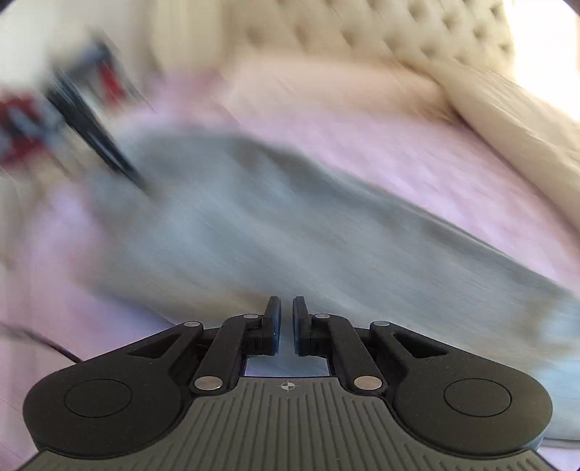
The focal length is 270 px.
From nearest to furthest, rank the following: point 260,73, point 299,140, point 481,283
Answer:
point 481,283, point 299,140, point 260,73

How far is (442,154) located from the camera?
15.63 inches

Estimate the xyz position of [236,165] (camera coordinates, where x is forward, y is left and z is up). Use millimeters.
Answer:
(289, 57, 84)

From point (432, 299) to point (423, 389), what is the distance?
0.491 feet

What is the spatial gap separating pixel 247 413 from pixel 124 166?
0.322m

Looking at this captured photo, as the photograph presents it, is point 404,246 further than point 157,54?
No

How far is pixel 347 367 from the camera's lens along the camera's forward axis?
63 millimetres

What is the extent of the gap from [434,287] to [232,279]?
0.153 metres

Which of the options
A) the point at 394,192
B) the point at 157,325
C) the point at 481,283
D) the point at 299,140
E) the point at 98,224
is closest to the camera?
the point at 157,325

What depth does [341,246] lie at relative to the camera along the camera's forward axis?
8.50 inches

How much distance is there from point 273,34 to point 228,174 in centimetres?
76.9

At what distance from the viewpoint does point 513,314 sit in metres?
0.161

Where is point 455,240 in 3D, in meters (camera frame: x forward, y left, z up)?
(0.220, -0.159, 0.001)

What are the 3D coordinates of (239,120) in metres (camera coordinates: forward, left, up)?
(0.497, 0.097, 0.242)

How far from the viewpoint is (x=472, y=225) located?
0.838 feet

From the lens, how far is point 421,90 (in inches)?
21.69

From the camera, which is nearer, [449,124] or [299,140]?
[299,140]

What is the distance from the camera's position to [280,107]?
55.5 cm

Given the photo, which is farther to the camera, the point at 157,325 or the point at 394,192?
the point at 394,192

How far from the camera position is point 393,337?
0.255 feet

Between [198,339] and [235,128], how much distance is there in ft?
1.505

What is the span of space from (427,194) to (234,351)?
12.11 inches

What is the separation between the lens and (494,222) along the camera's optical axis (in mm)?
262
